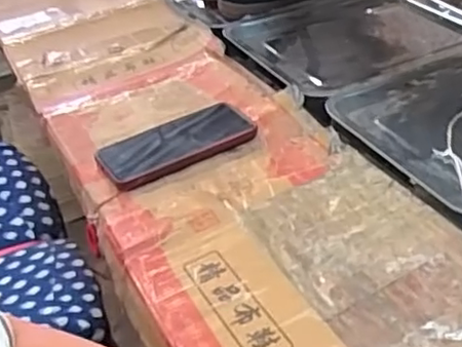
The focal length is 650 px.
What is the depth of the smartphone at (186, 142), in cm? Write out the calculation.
Edge pixels: (104, 175), (248, 117)
Physical size across the view: about 16.6 cm
Size in the image = sqrt((248 - 104)^2 + (175 - 117)^2) = 155 px
Depth = focal length * physical size / size in the image = 650 * 16.6 / 155 = 69.6 cm
